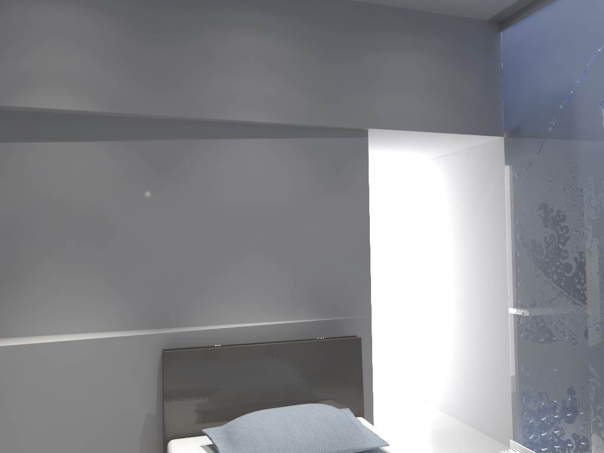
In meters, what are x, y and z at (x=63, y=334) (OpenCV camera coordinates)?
(-1.18, 0.53, 2.58)

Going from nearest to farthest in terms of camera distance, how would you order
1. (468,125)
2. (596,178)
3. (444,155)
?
(596,178), (468,125), (444,155)

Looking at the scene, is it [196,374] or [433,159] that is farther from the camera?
[433,159]

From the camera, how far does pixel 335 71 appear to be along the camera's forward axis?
3015 mm

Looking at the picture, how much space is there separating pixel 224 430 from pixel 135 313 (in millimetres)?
790

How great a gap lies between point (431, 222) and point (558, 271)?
4.60 ft

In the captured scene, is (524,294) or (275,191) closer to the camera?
(275,191)

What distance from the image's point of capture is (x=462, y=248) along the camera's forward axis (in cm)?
384

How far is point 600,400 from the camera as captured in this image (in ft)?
8.72

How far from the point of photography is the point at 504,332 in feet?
11.1

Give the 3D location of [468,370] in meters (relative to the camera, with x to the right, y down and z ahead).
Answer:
(1.20, 1.04, 3.78)

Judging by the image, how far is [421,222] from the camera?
173 inches

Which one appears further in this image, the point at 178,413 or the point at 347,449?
the point at 178,413

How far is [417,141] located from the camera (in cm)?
348

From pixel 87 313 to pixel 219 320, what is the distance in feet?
2.16

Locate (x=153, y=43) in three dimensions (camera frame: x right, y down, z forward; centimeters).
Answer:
(-77, -94, 269)

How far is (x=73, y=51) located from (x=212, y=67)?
2.22 ft

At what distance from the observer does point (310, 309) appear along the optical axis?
2.96 m

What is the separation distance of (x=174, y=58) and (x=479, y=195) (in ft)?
7.25

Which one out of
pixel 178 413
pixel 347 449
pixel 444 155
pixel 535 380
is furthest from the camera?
pixel 444 155

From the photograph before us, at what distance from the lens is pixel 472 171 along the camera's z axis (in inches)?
146

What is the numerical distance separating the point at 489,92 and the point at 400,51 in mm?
676

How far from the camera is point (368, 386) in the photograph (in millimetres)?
3040
